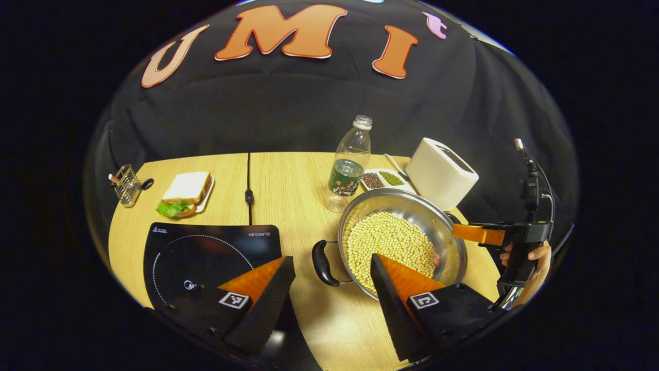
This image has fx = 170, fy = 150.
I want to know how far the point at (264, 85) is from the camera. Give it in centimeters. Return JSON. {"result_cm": 36.6}
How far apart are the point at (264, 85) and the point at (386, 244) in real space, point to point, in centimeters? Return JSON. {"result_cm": 56.1}
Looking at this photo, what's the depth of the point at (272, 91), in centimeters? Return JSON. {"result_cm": 39.3}
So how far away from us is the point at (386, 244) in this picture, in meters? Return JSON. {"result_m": 0.303}
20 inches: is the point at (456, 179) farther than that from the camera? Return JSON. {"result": false}
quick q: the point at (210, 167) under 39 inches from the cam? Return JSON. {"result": true}
